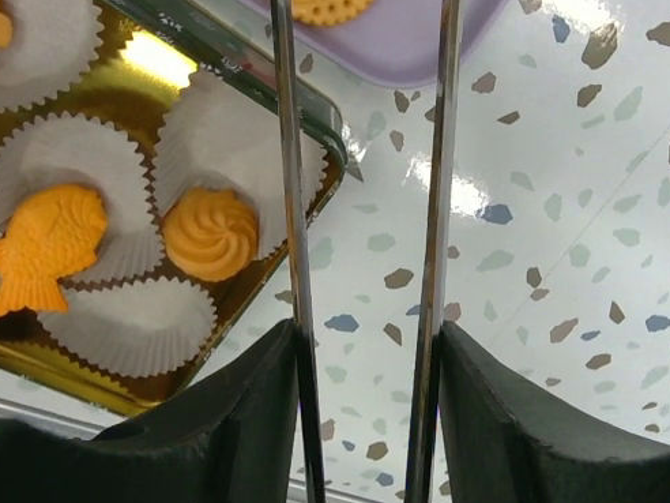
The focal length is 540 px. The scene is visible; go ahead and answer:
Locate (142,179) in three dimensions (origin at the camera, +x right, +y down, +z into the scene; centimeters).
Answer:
(-7.7, -2.9, 22.2)

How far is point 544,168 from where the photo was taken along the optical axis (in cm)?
25.6

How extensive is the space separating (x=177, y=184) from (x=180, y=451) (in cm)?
18.6

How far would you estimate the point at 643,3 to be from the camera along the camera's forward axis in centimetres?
21.8

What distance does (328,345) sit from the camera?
0.310 metres

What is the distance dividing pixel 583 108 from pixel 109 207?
221 millimetres

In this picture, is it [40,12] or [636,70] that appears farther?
[636,70]

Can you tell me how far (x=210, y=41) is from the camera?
194 millimetres

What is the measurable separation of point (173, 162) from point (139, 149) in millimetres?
14

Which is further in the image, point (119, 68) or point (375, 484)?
point (375, 484)

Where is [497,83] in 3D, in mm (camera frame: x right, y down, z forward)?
(72, -74, 235)

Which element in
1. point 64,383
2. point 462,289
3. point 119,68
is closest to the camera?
point 119,68

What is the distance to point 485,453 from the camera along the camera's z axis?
0.083 metres

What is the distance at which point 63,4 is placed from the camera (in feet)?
0.690

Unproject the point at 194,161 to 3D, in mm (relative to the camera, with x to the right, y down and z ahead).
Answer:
(-59, -38, 232)

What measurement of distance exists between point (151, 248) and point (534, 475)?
210 millimetres

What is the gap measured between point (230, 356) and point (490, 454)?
9.89 inches

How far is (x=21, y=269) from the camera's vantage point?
0.755 feet

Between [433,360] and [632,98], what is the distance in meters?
0.185

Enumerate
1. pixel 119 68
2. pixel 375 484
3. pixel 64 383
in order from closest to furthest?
1. pixel 119 68
2. pixel 64 383
3. pixel 375 484

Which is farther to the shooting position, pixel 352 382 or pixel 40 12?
pixel 352 382

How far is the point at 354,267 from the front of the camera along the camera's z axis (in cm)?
28.3

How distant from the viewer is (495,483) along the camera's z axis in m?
0.077
